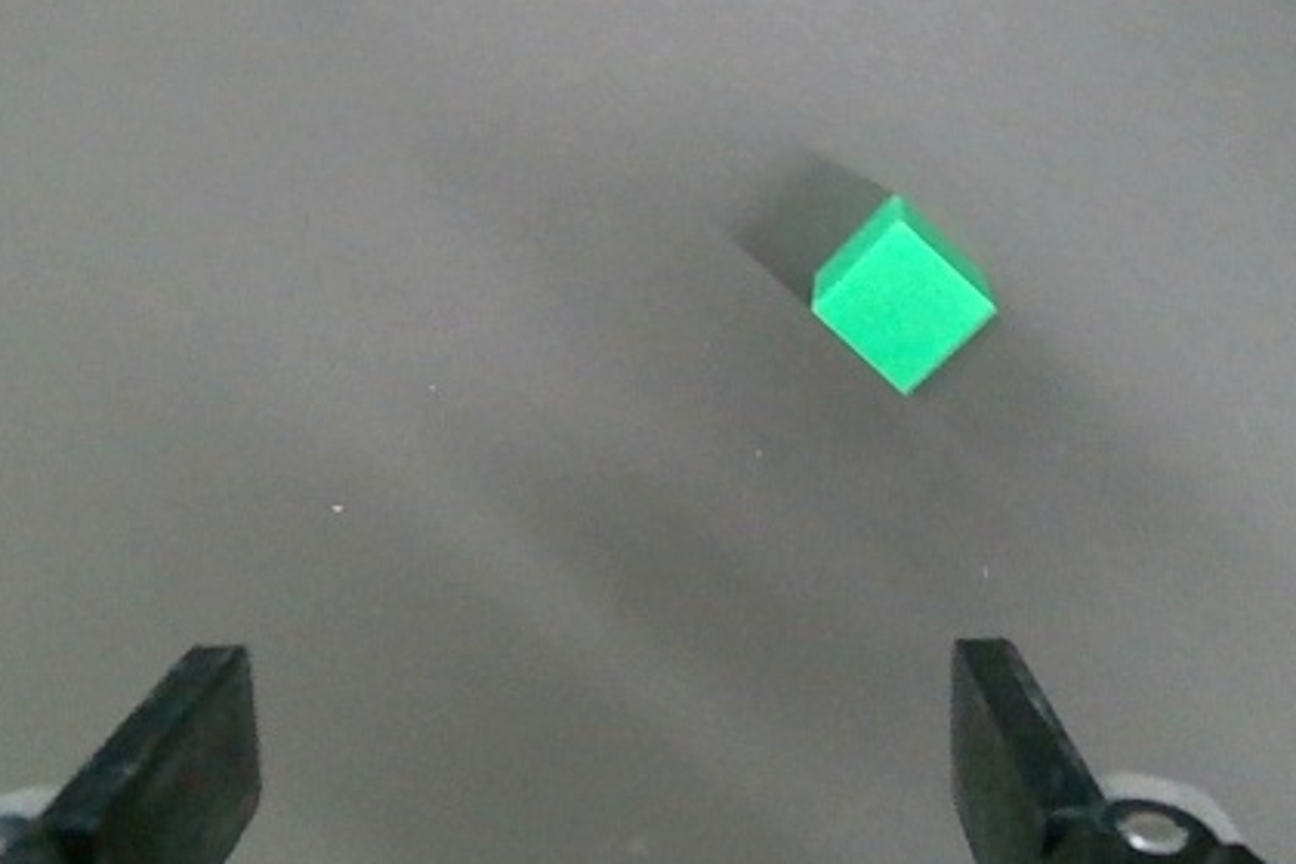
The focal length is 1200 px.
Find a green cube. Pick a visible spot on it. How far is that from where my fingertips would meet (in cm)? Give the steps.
Where the fingertips would meet: at (607, 721), depth ≈ 16.4 cm
Green cube: at (902, 294), depth ≈ 32.1 cm
Forward = object depth − fingertip depth = 32.1 − 16.4 = 15.7 cm
Right of the fingertips ≈ 6.9 cm
Down from the fingertips ≈ -5.5 cm
Distance = √(forward² + right² + down²) = √(15.7² + 6.9² + (-5.5)²) = 18.0 cm
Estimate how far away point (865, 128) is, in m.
0.342
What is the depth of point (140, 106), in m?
0.368
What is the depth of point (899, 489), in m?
0.370
